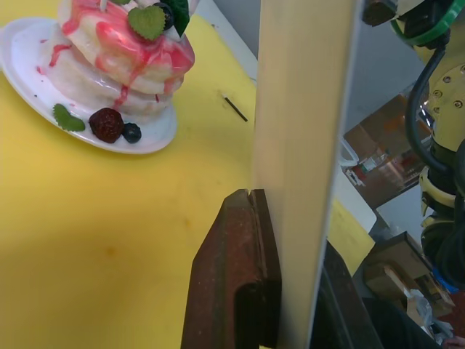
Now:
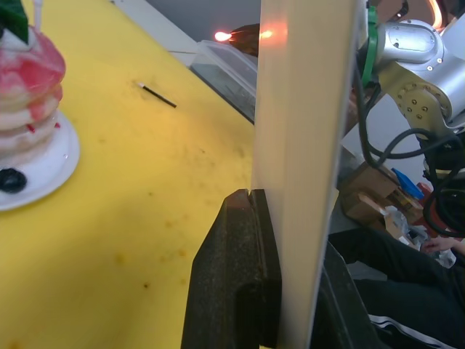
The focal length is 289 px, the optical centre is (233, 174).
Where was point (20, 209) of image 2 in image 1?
[128, 157]
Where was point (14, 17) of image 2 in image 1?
[182, 16]
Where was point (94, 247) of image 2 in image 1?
[172, 205]
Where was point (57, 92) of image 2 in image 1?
[182, 78]
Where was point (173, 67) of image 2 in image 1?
[250, 90]
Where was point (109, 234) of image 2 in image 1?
[184, 200]
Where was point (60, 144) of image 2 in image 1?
[165, 119]
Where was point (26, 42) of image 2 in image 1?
[180, 36]
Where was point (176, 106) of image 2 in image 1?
[247, 120]
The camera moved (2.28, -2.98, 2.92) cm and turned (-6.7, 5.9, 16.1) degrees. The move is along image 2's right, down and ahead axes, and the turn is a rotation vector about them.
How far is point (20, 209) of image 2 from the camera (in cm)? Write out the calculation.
In image 1: (128, 157)
Lens distortion: small
Corrected for the turn = (128, 157) rotated by (6.7, -5.9, -16.1) degrees = (87, 158)
Parallax in x = 87 - 20 = 67 px
Pixels from centre = 87 - 233 = -146 px
Depth = (focal length * move right - pixels from centre * move ahead) / parallax = (289 * 2.28 - (-146) * 2.92) / 67 = (658.92 - (-426.32)) / 67 = 1085.24 / 67 = 16.2 cm
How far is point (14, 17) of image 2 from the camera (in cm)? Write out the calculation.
In image 1: (182, 16)
Lens distortion: small
Corrected for the turn = (182, 16) rotated by (6.7, -5.9, -16.1) degrees = (94, -9)
Parallax in x = 94 - 14 = 80 px
Pixels from centre = 94 - 233 = -139 px
Depth = (focal length * move right - pixels from centre * move ahead) / parallax = (289 * 2.28 - (-139) * 2.92) / 80 = (658.92 - (-405.88)) / 80 = 1064.8 / 80 = 13.3 cm
